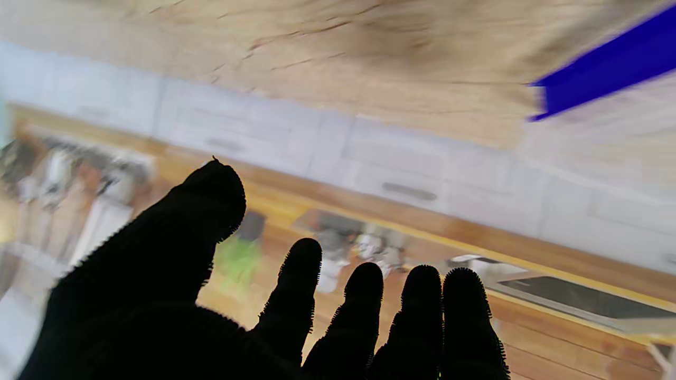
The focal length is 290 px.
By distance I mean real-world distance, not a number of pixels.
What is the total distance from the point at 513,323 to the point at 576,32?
0.35 meters

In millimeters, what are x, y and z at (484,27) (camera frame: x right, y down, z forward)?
(102, -114, 190)

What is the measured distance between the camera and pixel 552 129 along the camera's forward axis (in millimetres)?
300

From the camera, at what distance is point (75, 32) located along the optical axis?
46.1 cm

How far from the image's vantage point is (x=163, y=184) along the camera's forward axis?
22.54 inches

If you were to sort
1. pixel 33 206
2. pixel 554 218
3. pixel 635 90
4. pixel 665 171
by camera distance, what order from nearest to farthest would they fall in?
pixel 635 90 < pixel 665 171 < pixel 554 218 < pixel 33 206

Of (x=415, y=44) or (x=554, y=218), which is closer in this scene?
(x=415, y=44)

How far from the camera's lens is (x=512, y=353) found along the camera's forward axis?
14.52 inches

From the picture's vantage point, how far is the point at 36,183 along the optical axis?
2.090 ft

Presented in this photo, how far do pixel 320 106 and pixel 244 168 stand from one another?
17.9 cm

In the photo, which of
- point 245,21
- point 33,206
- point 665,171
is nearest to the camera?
point 245,21

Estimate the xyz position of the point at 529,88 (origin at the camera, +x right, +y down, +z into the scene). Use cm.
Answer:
(16.7, -9.3, 24.1)

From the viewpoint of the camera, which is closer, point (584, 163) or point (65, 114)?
point (584, 163)

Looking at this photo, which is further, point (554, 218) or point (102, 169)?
point (102, 169)

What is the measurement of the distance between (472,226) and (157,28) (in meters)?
0.49

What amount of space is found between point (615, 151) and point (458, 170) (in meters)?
0.17

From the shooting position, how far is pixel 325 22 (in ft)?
0.78

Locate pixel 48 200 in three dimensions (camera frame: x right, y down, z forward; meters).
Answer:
(-0.625, 0.002, 0.631)

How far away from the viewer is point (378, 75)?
0.988 feet

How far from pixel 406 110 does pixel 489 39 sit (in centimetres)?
17.0

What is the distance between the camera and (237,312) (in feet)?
1.49

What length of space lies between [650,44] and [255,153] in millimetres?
484

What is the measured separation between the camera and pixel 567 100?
6.75 inches
